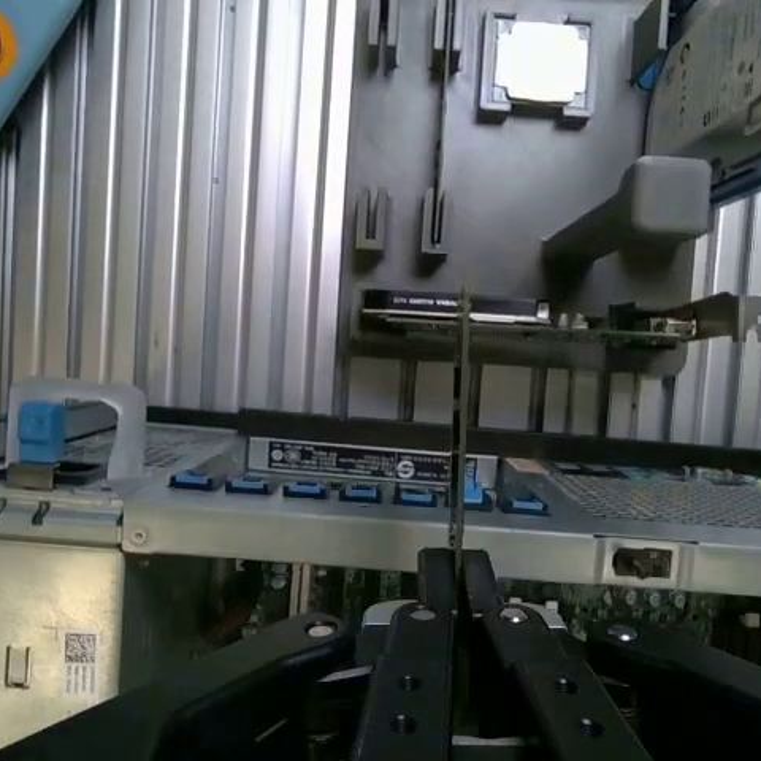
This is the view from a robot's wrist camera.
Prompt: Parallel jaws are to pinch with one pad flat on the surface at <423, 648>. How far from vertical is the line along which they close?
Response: approx. 88°

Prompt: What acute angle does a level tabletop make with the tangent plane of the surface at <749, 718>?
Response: approx. 63°

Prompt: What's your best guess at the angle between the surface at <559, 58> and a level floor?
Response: approx. 2°

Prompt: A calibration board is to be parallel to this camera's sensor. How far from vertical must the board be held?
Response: approx. 88°

